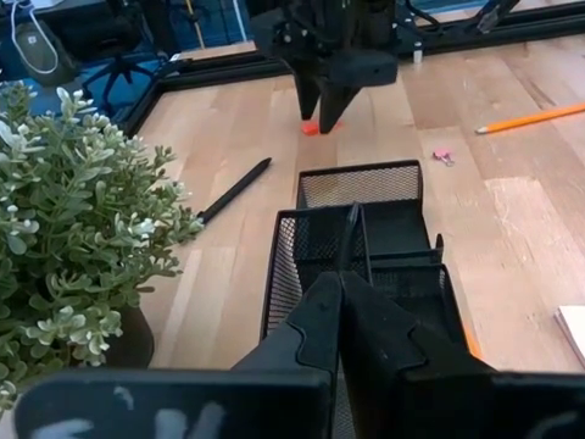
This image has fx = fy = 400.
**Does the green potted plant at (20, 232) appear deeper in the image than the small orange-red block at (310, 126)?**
No.

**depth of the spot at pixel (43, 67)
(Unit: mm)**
Roughly 2558 millimetres.

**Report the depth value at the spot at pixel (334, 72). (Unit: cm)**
Roughly 38.9 centimetres.

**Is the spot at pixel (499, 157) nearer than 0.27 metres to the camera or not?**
No.

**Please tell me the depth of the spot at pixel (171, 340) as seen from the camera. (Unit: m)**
Roughly 0.309 metres.

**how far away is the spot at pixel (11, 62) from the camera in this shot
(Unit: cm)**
Roughly 255.7 centimetres.

